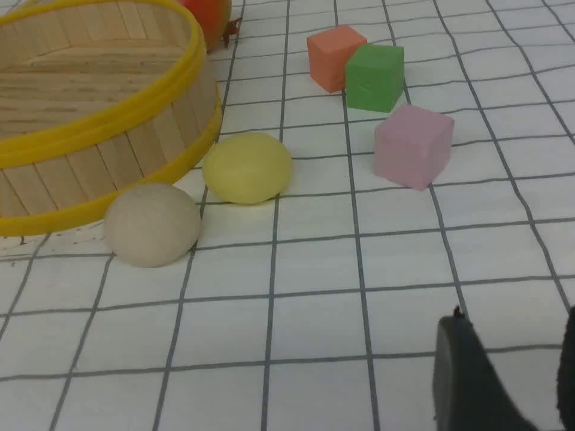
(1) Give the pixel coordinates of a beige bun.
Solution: x=151, y=225
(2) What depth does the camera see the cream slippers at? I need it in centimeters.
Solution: I'd need a view that shows the cream slippers, and this one doesn't.
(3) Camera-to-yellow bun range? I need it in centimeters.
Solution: 31.8 centimetres.
